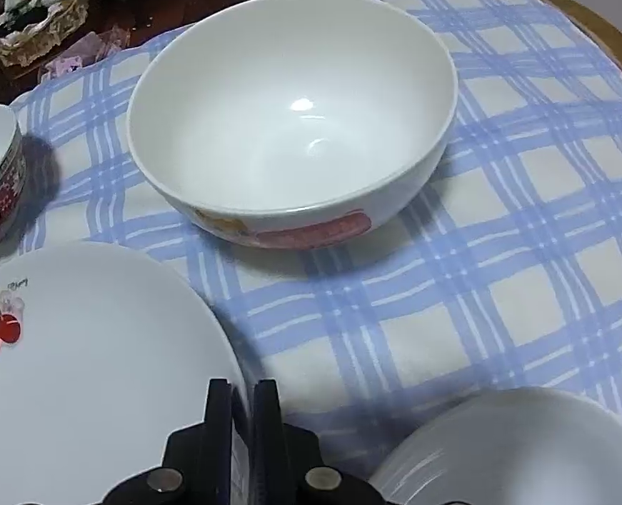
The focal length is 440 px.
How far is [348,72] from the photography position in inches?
7.86

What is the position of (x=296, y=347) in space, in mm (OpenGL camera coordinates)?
(-5, -37, -167)

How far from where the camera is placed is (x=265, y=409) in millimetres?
102

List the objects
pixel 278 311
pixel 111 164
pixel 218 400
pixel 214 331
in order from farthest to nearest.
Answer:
pixel 111 164
pixel 278 311
pixel 214 331
pixel 218 400

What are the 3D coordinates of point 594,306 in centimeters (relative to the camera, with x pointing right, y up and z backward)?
(12.7, -2.1, -16.5)

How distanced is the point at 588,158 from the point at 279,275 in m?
0.179

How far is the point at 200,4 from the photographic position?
1162mm

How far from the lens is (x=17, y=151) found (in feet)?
0.655

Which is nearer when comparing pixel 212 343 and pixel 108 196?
pixel 212 343

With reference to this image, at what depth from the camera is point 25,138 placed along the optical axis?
9.84 inches

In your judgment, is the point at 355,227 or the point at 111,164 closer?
the point at 355,227

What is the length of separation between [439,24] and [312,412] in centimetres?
25.9

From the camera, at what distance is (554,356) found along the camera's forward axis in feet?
0.516

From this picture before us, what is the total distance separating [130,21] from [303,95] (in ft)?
3.827

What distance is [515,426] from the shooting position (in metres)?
0.113

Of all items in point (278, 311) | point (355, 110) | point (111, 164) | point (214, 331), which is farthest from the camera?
point (111, 164)

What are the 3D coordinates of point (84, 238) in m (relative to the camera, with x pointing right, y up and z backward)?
(-0.116, 0.009, -0.206)

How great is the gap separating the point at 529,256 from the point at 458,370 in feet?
0.204

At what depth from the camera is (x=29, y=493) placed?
136mm

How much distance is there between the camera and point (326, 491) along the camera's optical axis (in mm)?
72

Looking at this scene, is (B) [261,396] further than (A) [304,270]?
No

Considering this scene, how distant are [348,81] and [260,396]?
15.4cm

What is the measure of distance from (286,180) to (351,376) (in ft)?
0.312
